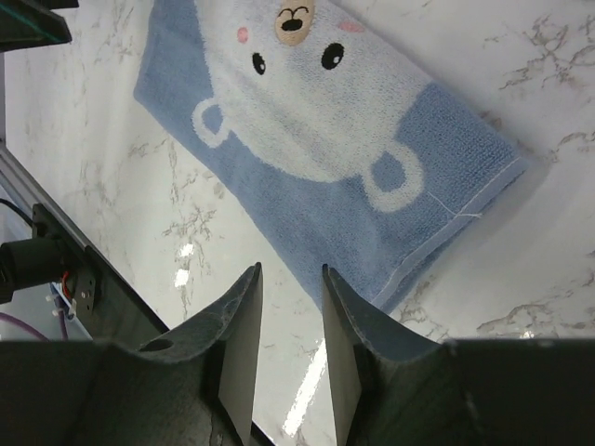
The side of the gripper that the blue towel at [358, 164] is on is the right.
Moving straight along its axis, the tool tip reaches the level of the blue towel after 6.9 centimeters.
